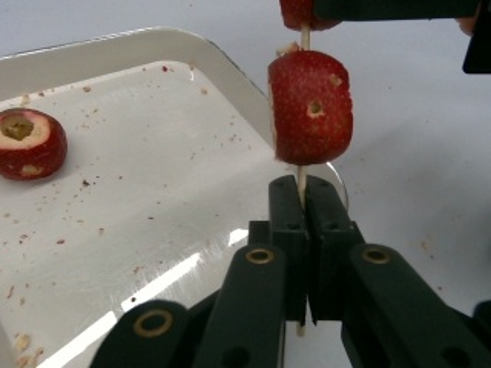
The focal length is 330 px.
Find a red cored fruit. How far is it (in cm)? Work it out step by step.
Pixel: (20, 141)
Endpoints: (21, 109), (21, 180)
Size in the image = 180 - 109 = 71 px
Real size ~ 2.8 cm
Distance = focal length * real size / size in the image = 330 * 2.8 / 71 = 13.0 cm
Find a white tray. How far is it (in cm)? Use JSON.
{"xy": [100, 238], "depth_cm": 13.0}
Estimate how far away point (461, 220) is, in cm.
19.9
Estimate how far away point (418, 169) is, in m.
0.213
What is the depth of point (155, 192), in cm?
14.8
